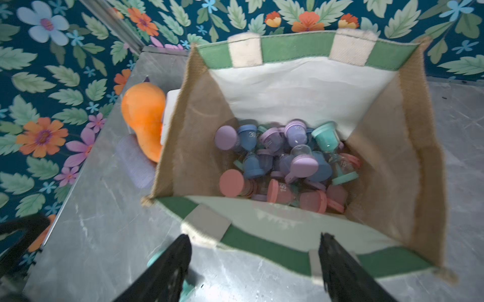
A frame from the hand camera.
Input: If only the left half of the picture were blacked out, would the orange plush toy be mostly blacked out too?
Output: Yes
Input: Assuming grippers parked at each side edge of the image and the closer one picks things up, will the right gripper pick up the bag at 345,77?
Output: Yes
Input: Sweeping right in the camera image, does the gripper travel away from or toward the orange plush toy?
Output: Away from
